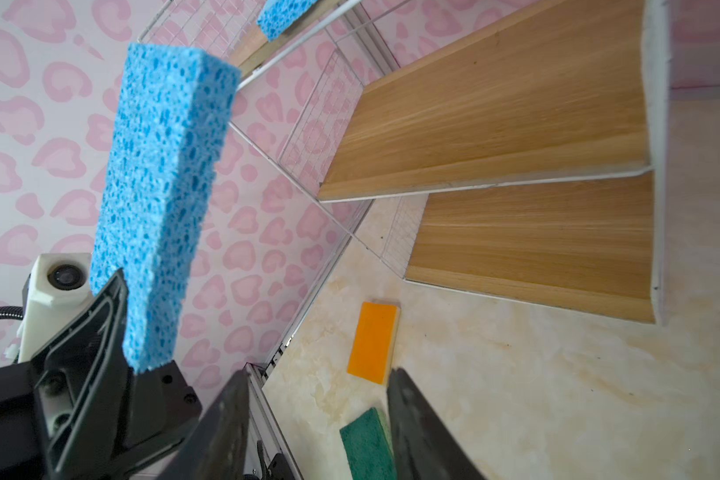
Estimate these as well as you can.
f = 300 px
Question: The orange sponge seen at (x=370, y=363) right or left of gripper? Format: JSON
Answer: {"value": "right"}

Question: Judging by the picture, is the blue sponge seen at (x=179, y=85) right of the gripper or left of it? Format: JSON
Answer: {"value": "left"}

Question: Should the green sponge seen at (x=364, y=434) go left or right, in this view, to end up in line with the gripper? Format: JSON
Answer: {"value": "left"}

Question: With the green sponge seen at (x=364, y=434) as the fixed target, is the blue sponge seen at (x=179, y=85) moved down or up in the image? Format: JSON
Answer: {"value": "down"}

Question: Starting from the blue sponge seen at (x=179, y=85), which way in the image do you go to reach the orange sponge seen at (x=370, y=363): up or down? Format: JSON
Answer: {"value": "down"}

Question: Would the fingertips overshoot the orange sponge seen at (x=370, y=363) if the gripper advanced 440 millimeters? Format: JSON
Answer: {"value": true}

